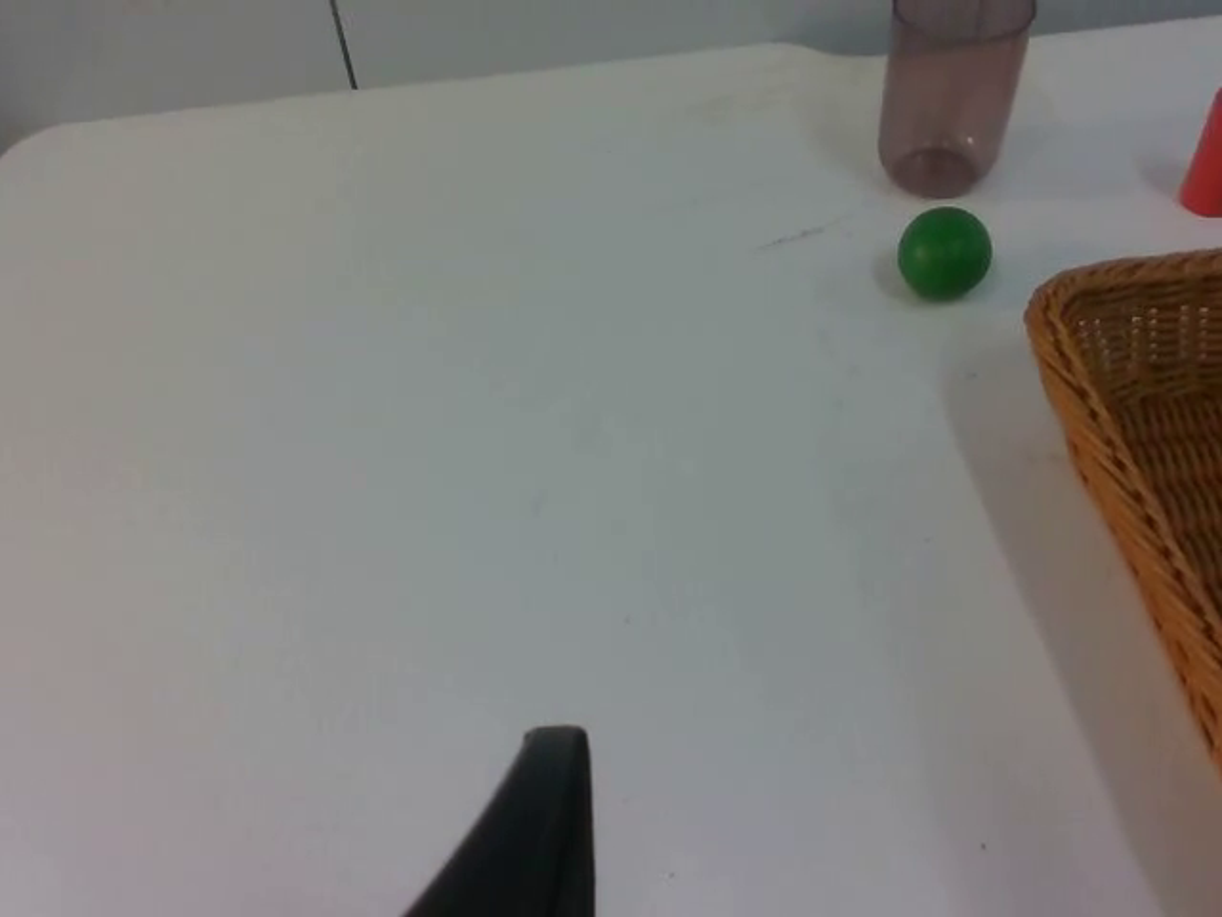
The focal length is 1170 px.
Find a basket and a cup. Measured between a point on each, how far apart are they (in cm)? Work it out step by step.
Basket: pixel (1127, 333), depth ≈ 52.2 cm
Cup: pixel (957, 48), depth ≈ 58.8 cm
Difference in the image plane ≈ 16.0 cm
Depth difference = 58.8 - 52.2 = 6.6 cm
Distance = √(difference in the image plane² + depth difference²) = √(16.0² + 6.6²) = 17.3 cm
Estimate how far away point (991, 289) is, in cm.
60.5
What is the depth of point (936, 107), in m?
0.617
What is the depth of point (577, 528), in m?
0.517
